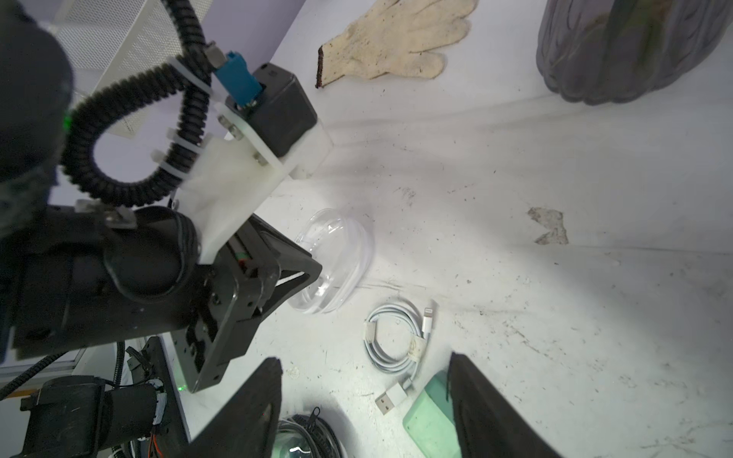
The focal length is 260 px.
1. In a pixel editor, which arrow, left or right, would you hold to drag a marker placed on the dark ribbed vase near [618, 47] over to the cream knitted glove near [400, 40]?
Left
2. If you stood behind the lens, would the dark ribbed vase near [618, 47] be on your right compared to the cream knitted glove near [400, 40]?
Yes
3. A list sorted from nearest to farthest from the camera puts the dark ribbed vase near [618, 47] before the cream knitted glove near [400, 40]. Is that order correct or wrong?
Correct
